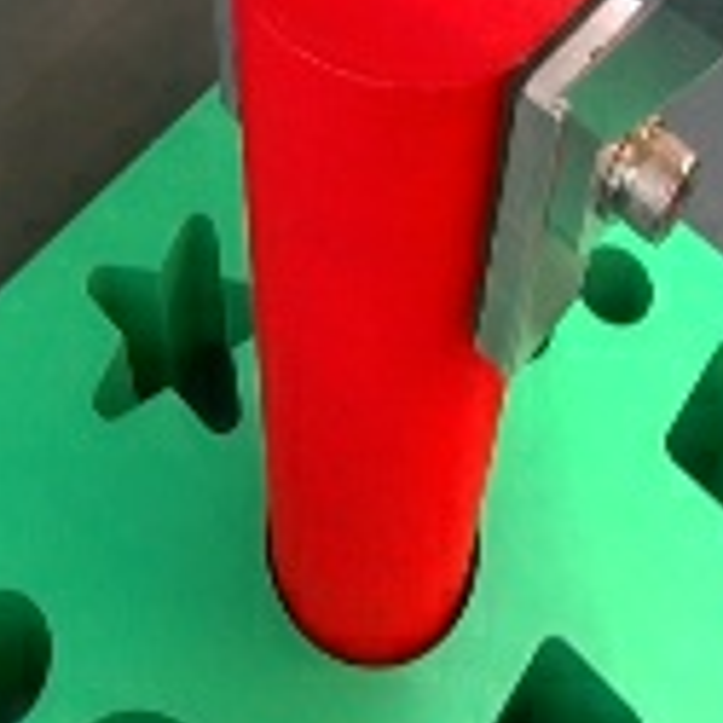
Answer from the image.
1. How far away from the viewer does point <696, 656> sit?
8.5 in from the camera.
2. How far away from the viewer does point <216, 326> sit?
11.6 in from the camera.
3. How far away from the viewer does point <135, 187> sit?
10.6 in from the camera.
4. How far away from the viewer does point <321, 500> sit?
6.7 in from the camera.
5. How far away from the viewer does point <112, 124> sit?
14.1 in from the camera.
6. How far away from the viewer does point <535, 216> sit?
4.6 in from the camera.
